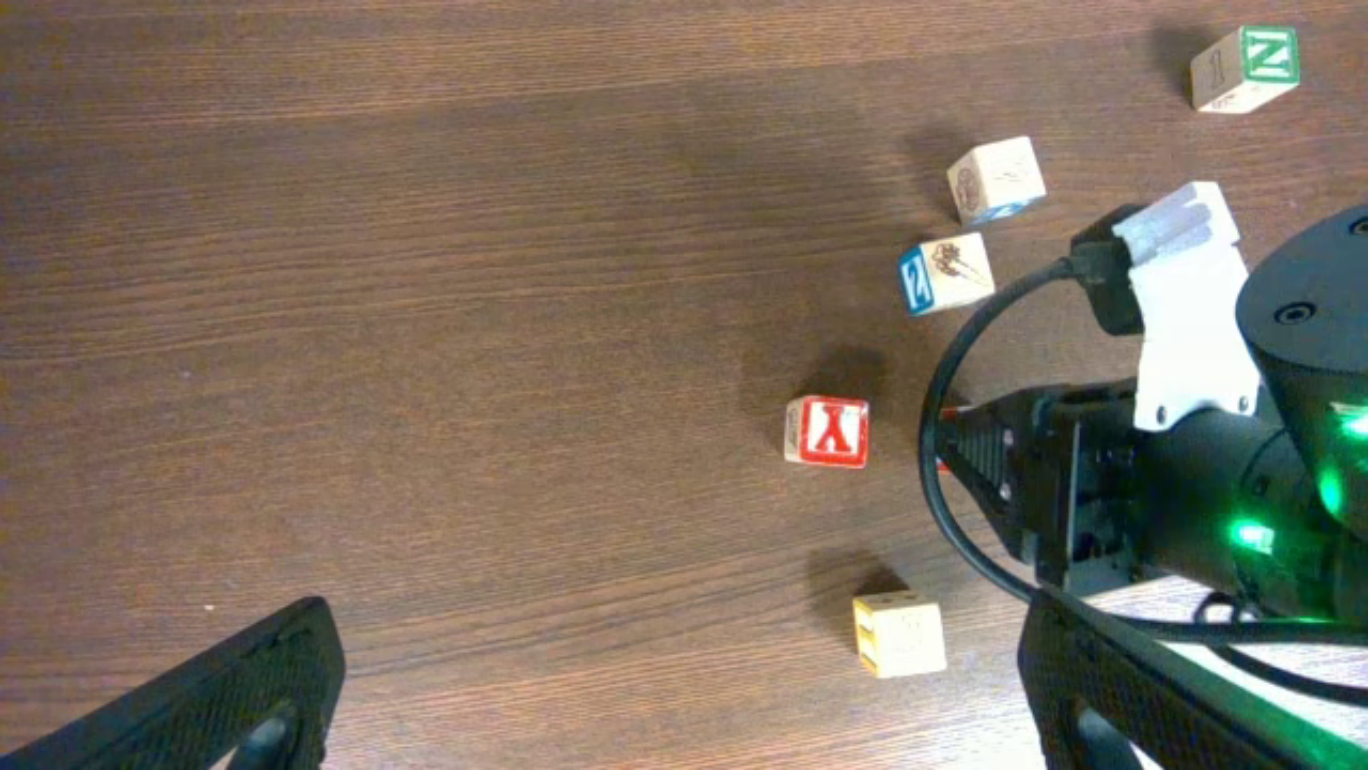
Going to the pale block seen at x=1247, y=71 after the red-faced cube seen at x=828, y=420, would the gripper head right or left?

right

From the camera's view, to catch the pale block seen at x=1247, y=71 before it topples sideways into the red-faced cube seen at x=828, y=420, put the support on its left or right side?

left

